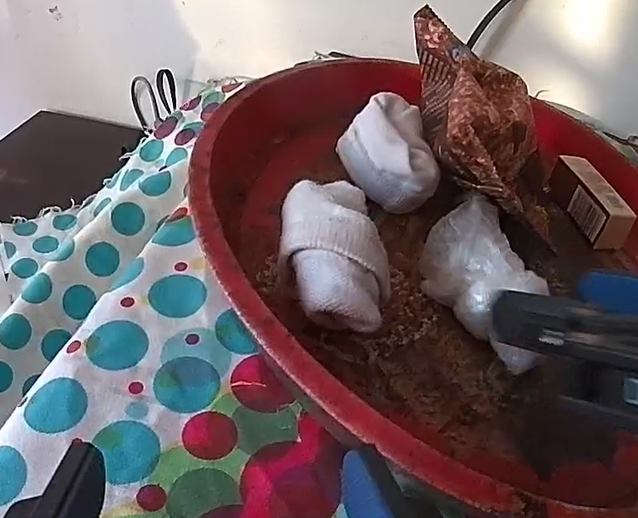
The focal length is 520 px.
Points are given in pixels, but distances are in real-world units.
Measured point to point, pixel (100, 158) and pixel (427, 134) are 0.381 m apart.
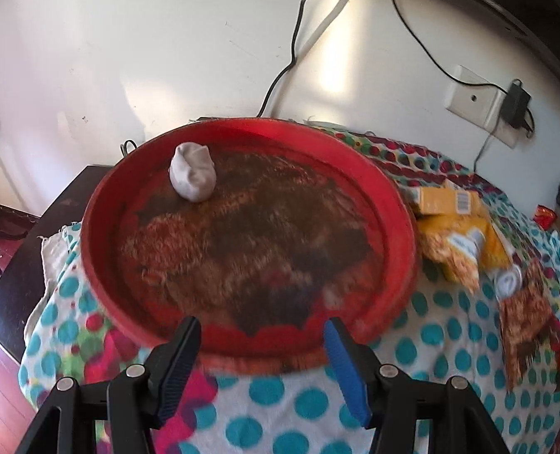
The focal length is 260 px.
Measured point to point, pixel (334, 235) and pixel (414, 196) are 0.112 m apart.
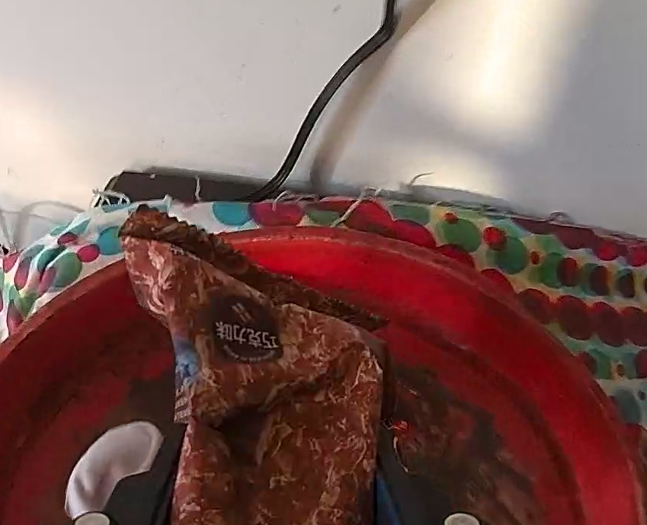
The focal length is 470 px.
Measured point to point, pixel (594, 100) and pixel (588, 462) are 0.193 m apart.
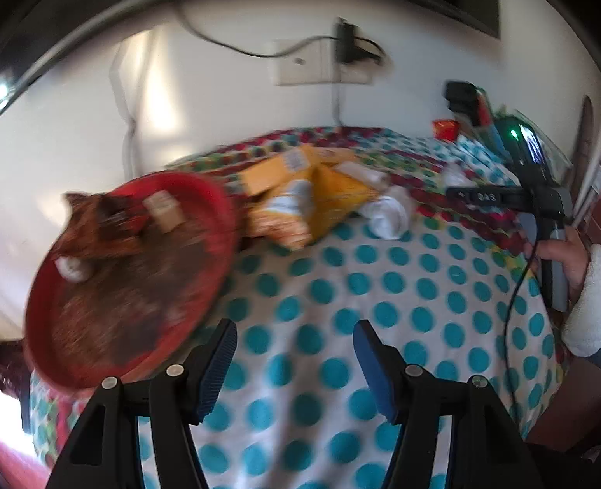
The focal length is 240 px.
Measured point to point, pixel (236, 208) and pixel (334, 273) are 0.114 m apart.
